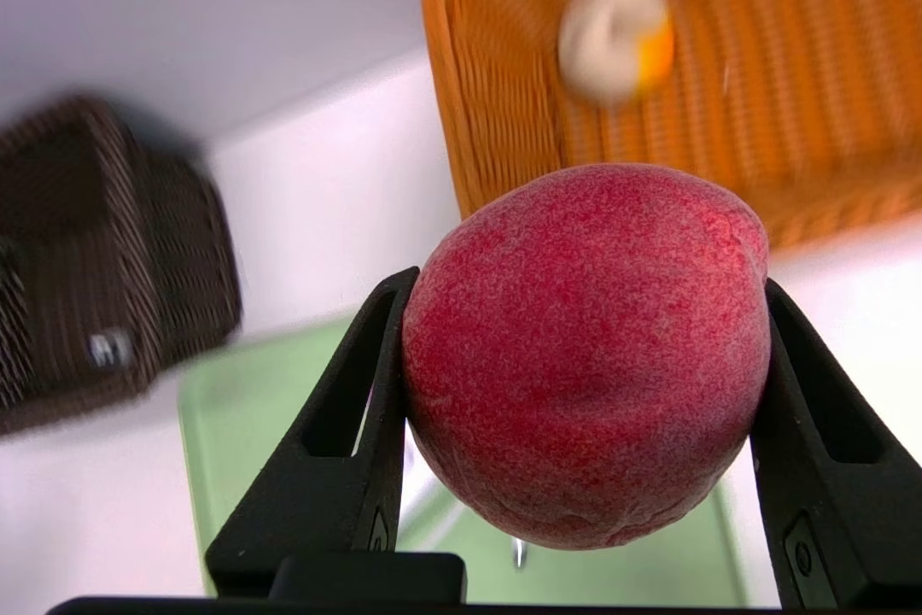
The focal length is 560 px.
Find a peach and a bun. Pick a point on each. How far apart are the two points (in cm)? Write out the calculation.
Peach: at (588, 349), depth: about 8.3 cm
Bun: at (614, 42), depth: about 28.2 cm
Offset in the image plane: about 14.8 cm
Depth offset = 28.2 - 8.3 = 19.9 cm
Total distance = sqrt(offset in the image plane^2 + depth offset^2) = sqrt(14.8^2 + 19.9^2) = 24.8 cm
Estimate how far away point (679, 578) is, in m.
0.309
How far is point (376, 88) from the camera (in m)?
0.392
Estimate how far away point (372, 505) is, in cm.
7.8
